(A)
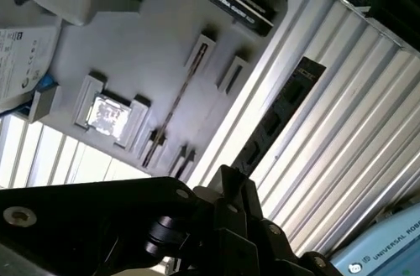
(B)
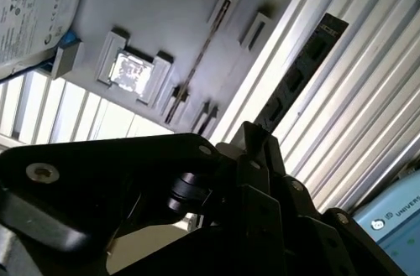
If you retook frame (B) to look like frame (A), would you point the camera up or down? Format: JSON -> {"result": "up"}
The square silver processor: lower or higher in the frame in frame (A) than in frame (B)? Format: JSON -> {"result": "lower"}
